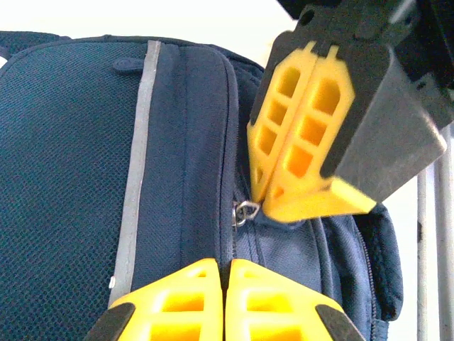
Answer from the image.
### Check whether the bag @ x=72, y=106 lies right of the TCP.
A. No
B. Yes
A.

### In the gripper's frame of reference, is the bag up or down from the jaws' axis, and how much?
A. 4.1 cm up
B. 4.1 cm down
A.

### Is the bag beyond where the jaws end up after a 4.1 cm advance along their pointing direction?
A. No
B. Yes
B.

